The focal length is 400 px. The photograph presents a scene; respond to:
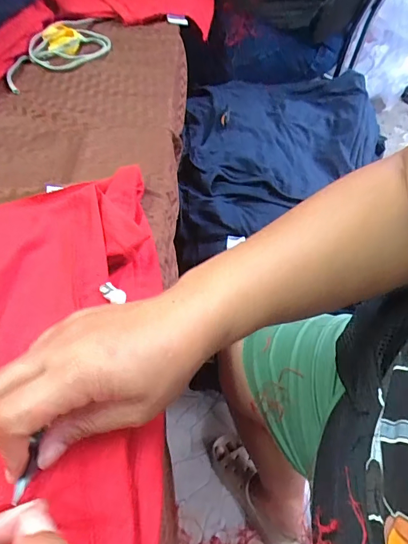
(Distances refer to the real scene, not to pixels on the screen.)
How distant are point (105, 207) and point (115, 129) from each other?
0.544 ft

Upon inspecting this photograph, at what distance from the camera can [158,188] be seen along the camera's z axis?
0.40m

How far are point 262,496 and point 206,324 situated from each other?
0.62 m

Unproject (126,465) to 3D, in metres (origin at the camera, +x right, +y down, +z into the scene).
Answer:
(-0.046, 0.114, 0.233)

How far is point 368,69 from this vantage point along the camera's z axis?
1.69 m

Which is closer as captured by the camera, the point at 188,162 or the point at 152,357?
the point at 152,357

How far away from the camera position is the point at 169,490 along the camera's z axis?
0.45m

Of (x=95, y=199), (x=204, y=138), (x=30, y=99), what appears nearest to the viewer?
(x=95, y=199)

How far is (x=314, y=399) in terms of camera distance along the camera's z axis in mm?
423

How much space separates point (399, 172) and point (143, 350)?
0.21 m

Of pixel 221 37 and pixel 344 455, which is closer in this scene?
pixel 344 455

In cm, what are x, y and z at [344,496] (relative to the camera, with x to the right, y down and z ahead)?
(9.6, 15.4, 27.0)

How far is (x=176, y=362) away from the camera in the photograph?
0.21 m

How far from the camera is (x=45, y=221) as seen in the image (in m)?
0.32

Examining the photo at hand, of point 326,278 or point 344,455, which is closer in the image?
point 326,278

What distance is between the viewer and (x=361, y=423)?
0.29 metres

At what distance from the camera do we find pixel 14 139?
47.2 centimetres

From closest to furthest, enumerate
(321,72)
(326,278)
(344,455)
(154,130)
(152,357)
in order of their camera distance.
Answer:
(152,357) < (326,278) < (344,455) < (154,130) < (321,72)

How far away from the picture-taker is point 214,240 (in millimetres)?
612

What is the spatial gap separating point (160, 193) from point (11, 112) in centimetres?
25.8

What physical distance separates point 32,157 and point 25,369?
0.32 metres

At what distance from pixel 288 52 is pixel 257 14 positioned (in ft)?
0.33

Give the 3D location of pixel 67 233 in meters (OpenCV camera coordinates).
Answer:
(-0.108, -0.030, 0.315)
